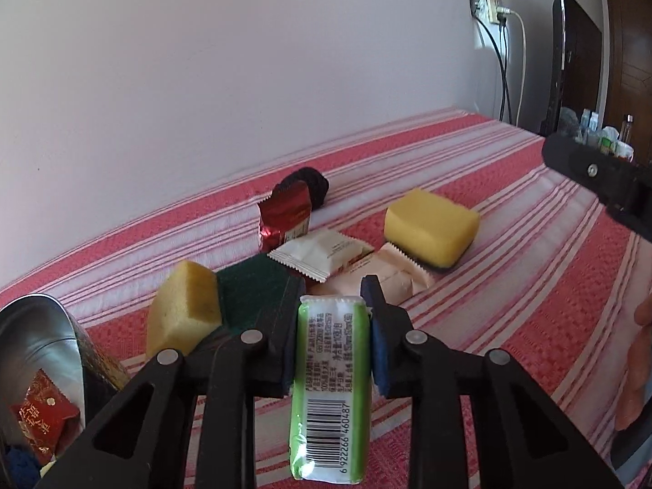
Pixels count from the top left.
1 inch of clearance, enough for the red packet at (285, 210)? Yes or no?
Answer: no
